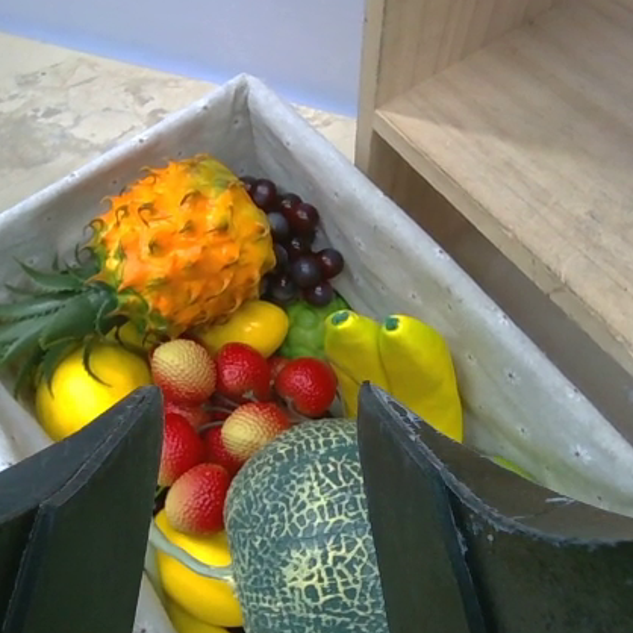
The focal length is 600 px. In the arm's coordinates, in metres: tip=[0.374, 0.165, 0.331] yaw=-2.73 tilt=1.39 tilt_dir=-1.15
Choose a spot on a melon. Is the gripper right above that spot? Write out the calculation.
Melon: at (312, 558)
Going straight down, the gripper lands at: (285, 498)
Error right in the picture: about 0.010 m
Error up in the picture: about -0.024 m
Picture right, in the arm's axes = (cos(yaw), sin(yaw)) = (cos(-2.73), sin(-2.73)) = (-0.916, -0.400)
Picture up, in the arm's axes = (-sin(yaw), cos(yaw)) = (0.400, -0.916)
Move = error right * picture right + error up * picture up = 0.010 * (-0.916, -0.400) + (-0.024) * (0.400, -0.916) = (-0.019, 0.018) m
New position = tip + move = (0.374, 0.165) + (-0.019, 0.018) = (0.355, 0.183) m
Distance to move = sqrt((-0.019)^2 + 0.018^2) = 0.026 m
Lined up (within 0.02 m)? 0.026 >= 0.02, so no
